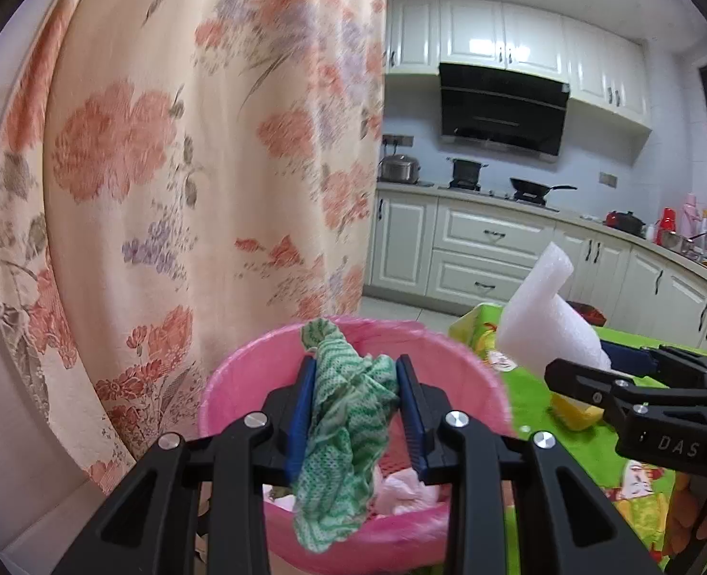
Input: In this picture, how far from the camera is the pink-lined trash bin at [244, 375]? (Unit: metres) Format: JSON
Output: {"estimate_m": 0.25}
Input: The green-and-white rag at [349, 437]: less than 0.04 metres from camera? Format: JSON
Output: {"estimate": false}
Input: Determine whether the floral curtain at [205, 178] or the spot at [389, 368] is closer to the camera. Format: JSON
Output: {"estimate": "spot at [389, 368]"}
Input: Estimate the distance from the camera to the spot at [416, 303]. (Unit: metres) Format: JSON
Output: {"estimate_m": 1.93}
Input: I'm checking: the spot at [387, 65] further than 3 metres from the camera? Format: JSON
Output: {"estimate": false}
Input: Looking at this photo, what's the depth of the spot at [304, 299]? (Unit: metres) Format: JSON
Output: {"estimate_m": 0.42}
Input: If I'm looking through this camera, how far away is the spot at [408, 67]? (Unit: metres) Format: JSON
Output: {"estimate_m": 1.60}
